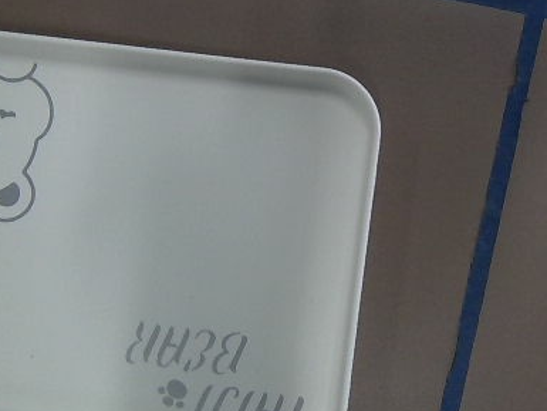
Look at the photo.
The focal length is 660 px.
dist pixel (340, 87) to pixel (382, 174), in mm? Digits only.
Answer: 53
dist pixel (260, 221) to pixel (441, 329), in mm? Digits only.
Answer: 115
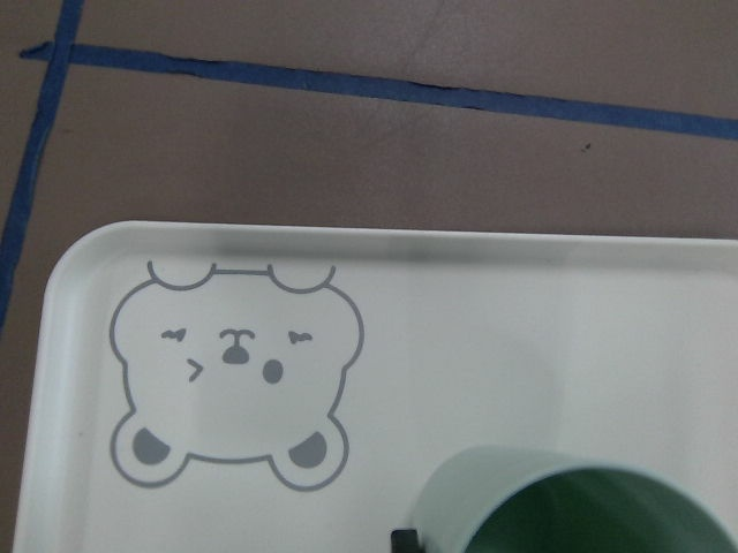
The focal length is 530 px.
dist pixel (676, 270) to pixel (170, 225), in mm? Digits only.
Answer: 215
dist pixel (35, 487) to pixel (67, 471), in mm? Digits only.
Answer: 12
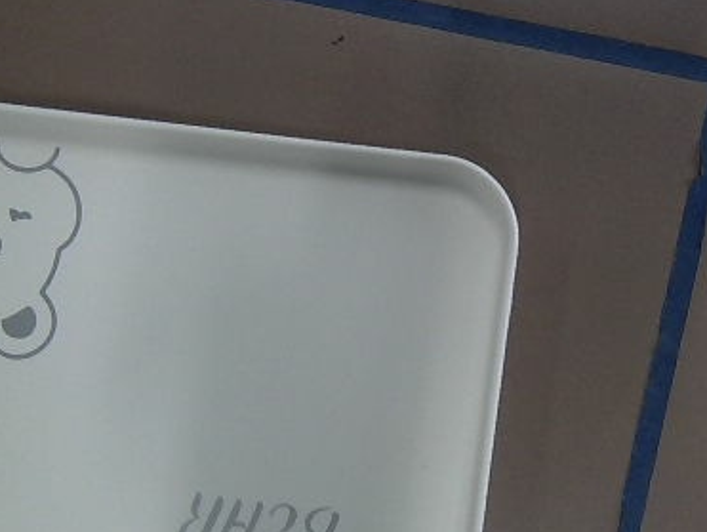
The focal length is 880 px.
dist pixel (321, 424) to pixel (303, 145), in mm? Digits only.
Answer: 115
dist pixel (498, 374) to pixel (620, 63), in mm? Digits only.
Answer: 137
